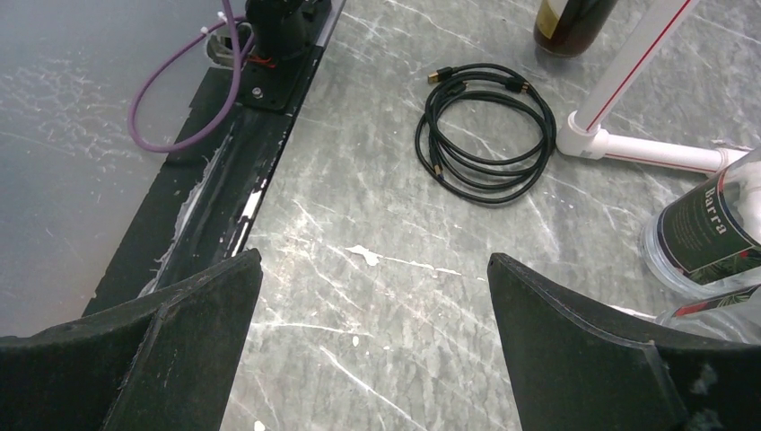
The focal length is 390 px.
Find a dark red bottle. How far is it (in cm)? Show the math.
Location: (569, 18)
Edges: (534, 28), (600, 28)
Apparent size = 600 − 534 = 66 px
Real size ≈ 7.2 cm
Distance = focal length × real size / apparent size = 390 × 7.2 / 66 = 42.5 cm
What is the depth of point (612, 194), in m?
0.421
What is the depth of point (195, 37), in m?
0.509
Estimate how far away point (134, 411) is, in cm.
7.8
